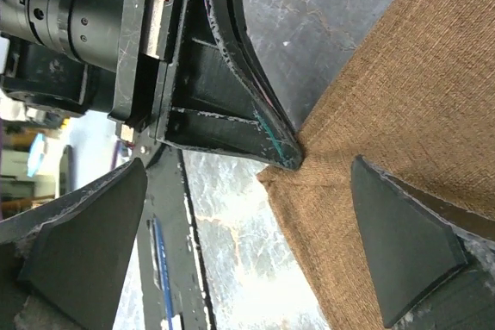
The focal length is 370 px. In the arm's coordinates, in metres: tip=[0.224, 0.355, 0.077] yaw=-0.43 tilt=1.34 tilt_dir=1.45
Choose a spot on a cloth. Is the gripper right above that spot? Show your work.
Cloth: at (469, 99)
Where the gripper would land: (356, 182)
Error right in the picture ~ 0.063 m
Error up in the picture ~ 0.024 m
Picture right, in the arm's axes = (cos(yaw), sin(yaw)) = (cos(-0.43), sin(-0.43)) = (0.909, -0.417)
Picture up, in the arm's axes = (-sin(yaw), cos(yaw)) = (0.417, 0.909)
Move = error right * picture right + error up * picture up = 0.063 * (0.909, -0.417) + 0.024 * (0.417, 0.909) = (0.067, -0.004) m
New position = tip + move = (0.224, 0.355) + (0.067, -0.004) = (0.291, 0.351) m
Distance to move = sqrt(0.067**2 + (-0.004)**2) = 0.067 m
Lined up (within 0.02 m)? 0.067 >= 0.02, so no
